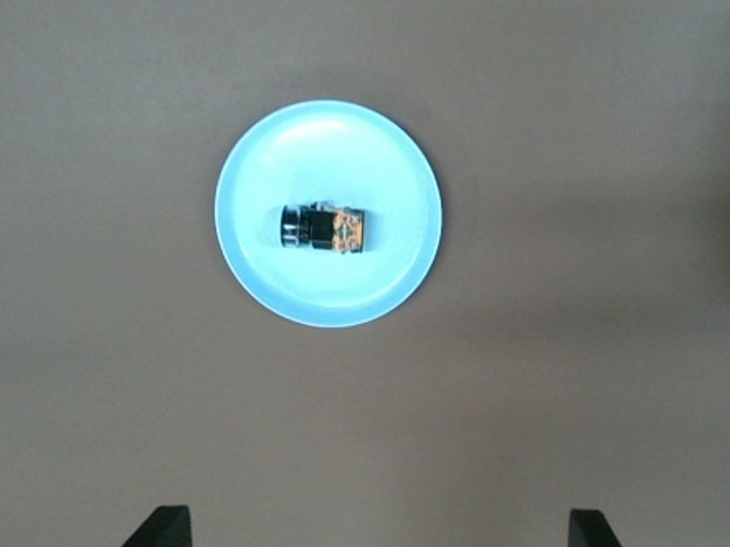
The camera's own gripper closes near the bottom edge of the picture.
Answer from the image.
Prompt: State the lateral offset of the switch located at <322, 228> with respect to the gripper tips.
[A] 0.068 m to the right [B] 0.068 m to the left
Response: B

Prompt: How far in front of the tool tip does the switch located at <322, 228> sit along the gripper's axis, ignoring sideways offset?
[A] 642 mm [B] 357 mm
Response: B

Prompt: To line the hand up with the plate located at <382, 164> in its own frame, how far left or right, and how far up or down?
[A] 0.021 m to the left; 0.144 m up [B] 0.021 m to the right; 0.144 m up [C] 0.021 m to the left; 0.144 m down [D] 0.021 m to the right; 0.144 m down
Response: A

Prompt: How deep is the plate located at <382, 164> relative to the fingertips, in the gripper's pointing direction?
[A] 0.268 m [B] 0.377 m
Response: B

